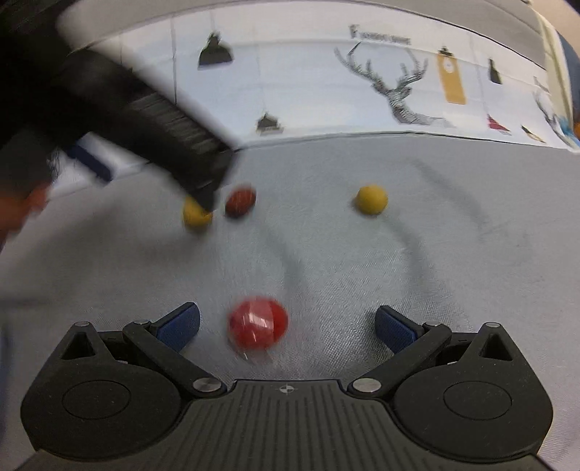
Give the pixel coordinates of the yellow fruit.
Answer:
(195, 216)

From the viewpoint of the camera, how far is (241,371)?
13.0cm

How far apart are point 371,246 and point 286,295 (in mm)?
73

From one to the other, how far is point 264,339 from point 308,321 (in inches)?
1.14

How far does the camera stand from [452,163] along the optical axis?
0.285 metres

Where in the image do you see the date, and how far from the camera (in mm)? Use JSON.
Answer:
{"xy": [240, 202], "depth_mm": 222}

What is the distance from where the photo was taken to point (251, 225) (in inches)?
8.51

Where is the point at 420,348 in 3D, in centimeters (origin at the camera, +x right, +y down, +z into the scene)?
(4.1, 3.3, 7.2)

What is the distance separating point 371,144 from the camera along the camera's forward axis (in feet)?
1.044

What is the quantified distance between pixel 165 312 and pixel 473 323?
7.61 inches

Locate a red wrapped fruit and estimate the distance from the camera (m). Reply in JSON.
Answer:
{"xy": [258, 323], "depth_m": 0.134}

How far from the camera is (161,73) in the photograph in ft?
1.140

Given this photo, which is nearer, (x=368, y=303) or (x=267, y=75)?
(x=368, y=303)

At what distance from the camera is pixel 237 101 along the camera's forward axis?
37.6cm

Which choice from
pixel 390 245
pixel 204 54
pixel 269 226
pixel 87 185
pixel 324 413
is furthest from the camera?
pixel 204 54

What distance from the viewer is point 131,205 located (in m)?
0.249

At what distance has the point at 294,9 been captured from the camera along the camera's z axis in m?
0.333

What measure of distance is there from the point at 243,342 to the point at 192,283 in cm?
6.3

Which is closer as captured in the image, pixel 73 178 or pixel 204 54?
pixel 73 178

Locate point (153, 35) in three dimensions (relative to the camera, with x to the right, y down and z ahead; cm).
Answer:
(-22.9, -35.3, 31.6)
